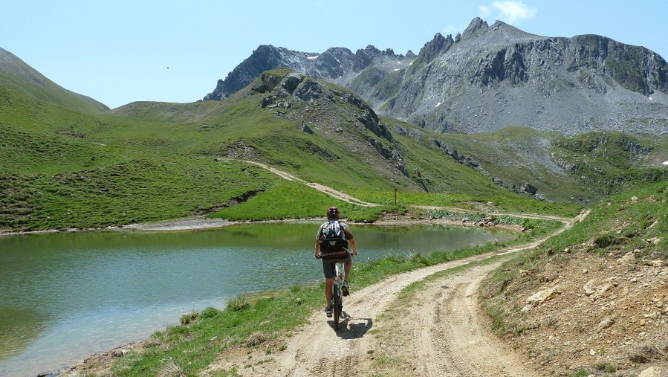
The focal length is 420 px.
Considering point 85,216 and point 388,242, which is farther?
point 85,216

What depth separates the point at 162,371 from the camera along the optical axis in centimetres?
1170

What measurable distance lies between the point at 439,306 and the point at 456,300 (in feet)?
3.81

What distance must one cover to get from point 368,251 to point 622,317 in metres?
30.1

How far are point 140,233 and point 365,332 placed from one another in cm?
5159

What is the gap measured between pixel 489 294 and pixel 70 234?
5648 cm

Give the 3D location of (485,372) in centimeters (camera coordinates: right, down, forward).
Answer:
(333, 403, 919)

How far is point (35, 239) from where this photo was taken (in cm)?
4969

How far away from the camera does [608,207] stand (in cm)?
2105

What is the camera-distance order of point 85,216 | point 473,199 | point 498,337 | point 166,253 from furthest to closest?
point 473,199 → point 85,216 → point 166,253 → point 498,337

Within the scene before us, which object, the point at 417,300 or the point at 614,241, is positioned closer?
the point at 614,241

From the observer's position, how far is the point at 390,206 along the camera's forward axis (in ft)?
228

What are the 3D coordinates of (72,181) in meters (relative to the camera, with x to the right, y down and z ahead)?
(-45.04, -1.12, 71.92)

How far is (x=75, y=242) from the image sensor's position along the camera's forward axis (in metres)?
47.4

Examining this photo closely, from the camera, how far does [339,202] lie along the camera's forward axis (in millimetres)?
78486

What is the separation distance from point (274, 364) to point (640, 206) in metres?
14.3

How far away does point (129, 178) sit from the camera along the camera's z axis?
78.0 meters

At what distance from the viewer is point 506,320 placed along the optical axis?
11926mm

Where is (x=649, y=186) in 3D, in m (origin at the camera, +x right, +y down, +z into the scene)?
(16.96, -0.11, 22.69)

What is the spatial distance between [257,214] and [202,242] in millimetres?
23569

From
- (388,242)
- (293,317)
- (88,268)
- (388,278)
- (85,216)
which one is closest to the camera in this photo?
(293,317)

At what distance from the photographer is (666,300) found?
8882 millimetres

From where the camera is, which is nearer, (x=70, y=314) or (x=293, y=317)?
(x=293, y=317)
